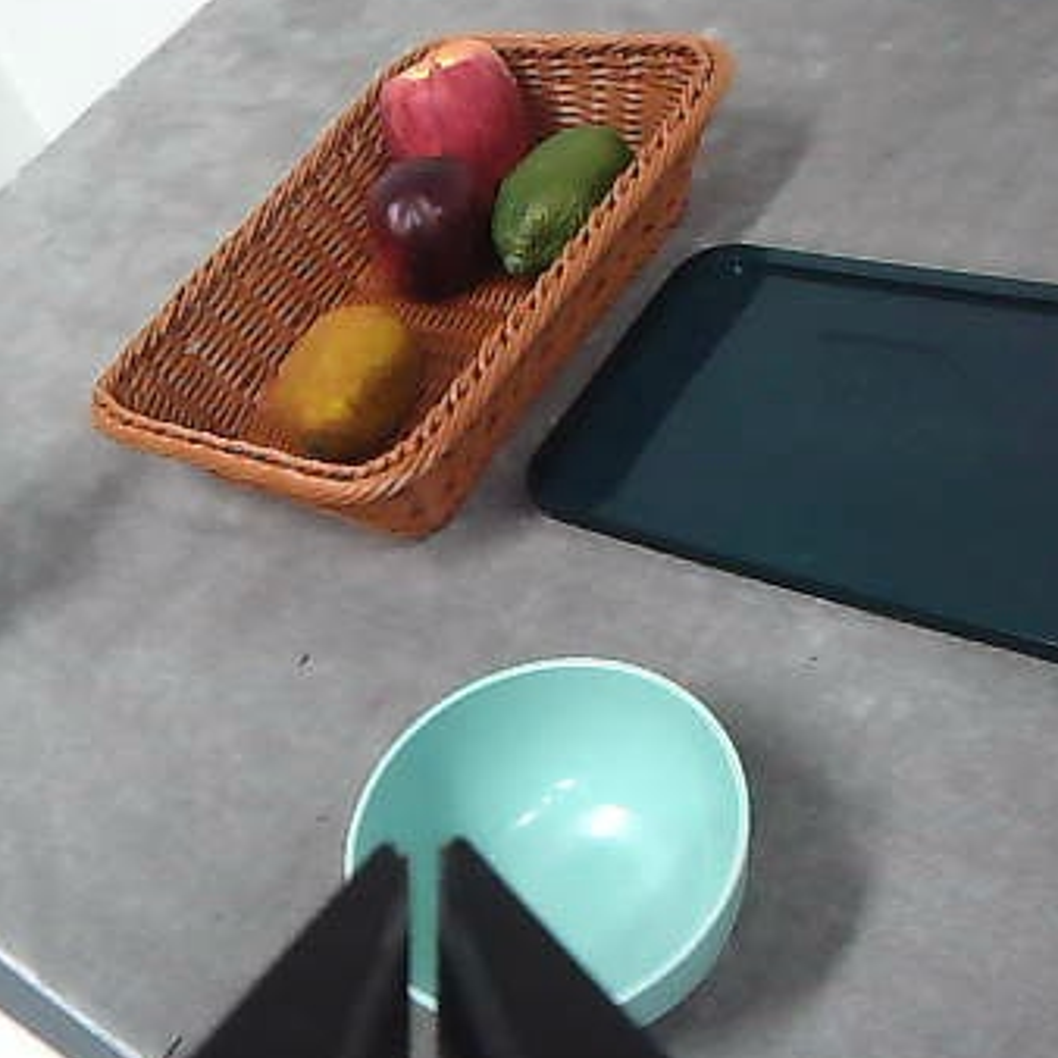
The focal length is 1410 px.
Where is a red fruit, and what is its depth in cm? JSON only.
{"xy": [458, 101], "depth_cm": 66.7}
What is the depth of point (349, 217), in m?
0.699
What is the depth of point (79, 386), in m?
0.751
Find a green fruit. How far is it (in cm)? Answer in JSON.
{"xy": [549, 195], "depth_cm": 61.4}
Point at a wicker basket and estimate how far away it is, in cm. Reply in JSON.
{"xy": [179, 395], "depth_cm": 65.3}
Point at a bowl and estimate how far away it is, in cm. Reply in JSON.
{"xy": [590, 774], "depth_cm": 46.1}
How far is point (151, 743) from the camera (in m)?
0.561
